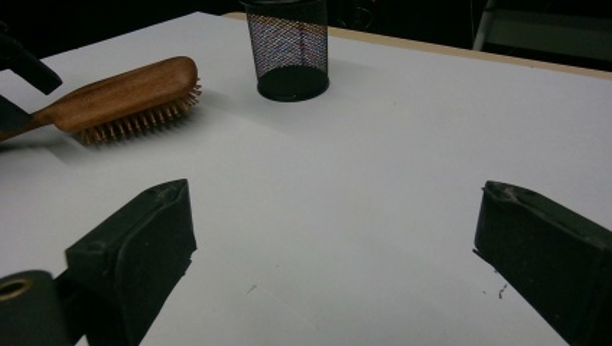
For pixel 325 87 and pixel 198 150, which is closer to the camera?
pixel 198 150

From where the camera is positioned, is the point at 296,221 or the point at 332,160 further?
the point at 332,160

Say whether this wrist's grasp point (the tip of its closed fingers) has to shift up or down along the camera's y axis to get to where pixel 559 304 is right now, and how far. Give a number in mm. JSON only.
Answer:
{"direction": "down", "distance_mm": 23}

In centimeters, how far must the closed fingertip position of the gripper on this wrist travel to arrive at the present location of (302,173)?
13.3

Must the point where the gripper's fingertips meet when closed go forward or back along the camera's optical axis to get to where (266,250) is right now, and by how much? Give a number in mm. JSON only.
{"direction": "forward", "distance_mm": 81}

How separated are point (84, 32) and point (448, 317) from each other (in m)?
1.41

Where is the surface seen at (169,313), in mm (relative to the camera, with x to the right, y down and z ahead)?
(-72, 75, 166)

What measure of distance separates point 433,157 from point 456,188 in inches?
1.41

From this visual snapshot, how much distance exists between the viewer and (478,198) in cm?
21.5

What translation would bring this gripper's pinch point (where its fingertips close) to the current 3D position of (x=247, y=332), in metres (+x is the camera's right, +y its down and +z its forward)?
(-0.038, 0.074, 0.044)

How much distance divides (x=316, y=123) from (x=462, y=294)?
18.8 centimetres

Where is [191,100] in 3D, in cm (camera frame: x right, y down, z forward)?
(-11.1, -7.0, 30.5)

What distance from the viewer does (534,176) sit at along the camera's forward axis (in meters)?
0.23

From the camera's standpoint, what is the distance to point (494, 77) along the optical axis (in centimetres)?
34.7

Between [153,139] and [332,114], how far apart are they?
0.17m

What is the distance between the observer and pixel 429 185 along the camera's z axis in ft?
0.74

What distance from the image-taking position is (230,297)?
17.1 cm

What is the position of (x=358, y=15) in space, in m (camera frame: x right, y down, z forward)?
(0.312, -0.924, 1.833)

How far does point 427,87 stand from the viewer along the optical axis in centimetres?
33.8

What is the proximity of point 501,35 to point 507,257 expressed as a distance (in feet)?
5.30

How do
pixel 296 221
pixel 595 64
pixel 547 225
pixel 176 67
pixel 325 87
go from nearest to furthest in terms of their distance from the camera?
pixel 547 225, pixel 296 221, pixel 176 67, pixel 325 87, pixel 595 64

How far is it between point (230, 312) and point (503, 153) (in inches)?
9.12

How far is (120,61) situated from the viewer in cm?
45.4

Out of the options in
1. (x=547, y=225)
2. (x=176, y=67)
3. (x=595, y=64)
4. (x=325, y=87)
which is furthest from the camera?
(x=595, y=64)

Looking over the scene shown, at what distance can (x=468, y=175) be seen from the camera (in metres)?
0.23

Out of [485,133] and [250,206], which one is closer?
[250,206]

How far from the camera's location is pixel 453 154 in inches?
9.85
